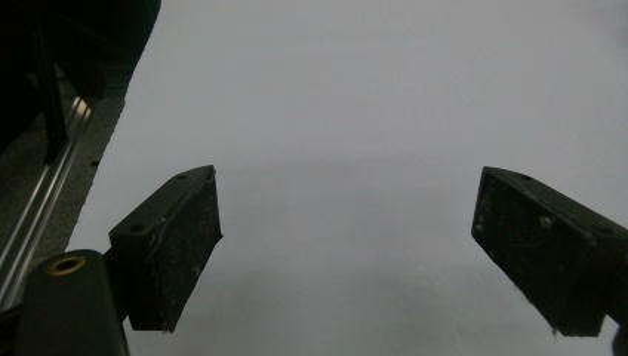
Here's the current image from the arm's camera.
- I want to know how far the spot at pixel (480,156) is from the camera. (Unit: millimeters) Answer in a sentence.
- The spot at pixel (480,156) has a depth from the camera of 163 mm.
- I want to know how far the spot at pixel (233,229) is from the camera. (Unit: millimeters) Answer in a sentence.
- The spot at pixel (233,229) has a depth from the camera of 143 mm.
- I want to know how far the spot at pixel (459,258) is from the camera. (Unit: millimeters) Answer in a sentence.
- The spot at pixel (459,258) has a depth from the camera of 132 mm.
